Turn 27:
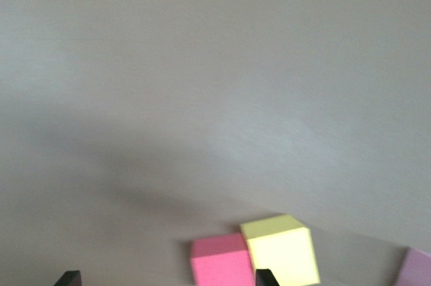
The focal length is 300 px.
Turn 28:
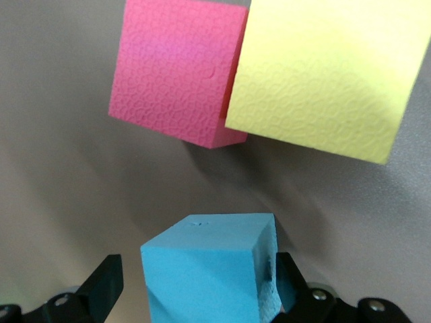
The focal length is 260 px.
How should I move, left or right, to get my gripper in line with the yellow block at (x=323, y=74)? right
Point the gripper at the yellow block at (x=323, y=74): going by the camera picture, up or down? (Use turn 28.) up
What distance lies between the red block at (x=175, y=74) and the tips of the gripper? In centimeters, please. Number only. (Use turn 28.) 11.0
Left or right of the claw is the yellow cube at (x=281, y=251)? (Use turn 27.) right
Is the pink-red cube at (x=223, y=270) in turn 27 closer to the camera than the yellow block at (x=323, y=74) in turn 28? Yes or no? no
